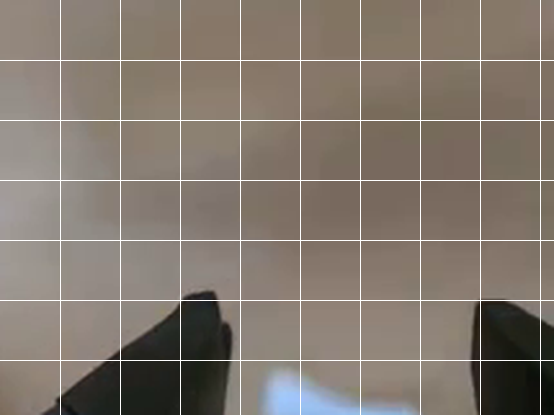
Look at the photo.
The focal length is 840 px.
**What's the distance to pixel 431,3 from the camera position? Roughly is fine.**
11 cm.

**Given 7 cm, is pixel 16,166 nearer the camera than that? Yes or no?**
No.

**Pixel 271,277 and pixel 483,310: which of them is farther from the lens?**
Pixel 271,277.

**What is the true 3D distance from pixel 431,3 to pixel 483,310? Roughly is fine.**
4 cm.

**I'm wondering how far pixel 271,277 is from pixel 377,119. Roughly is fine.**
3 cm.

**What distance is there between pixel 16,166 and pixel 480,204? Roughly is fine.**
7 cm.

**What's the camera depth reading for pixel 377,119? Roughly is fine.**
12 cm.

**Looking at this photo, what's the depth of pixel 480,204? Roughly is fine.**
12 cm.

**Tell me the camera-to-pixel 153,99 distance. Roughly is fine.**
12 cm.

